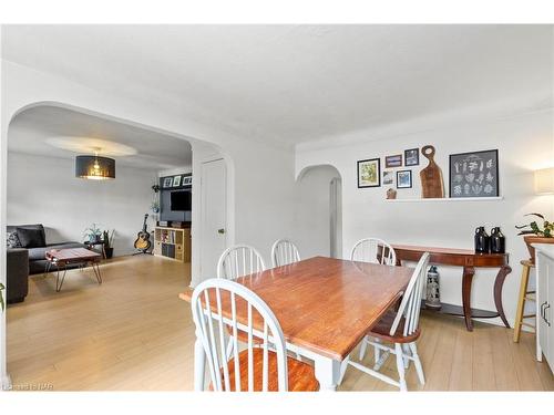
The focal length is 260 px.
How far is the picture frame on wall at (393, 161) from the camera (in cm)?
320.7
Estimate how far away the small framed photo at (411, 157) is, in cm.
308.8
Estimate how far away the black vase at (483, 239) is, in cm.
254.5
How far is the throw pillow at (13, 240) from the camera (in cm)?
446.5
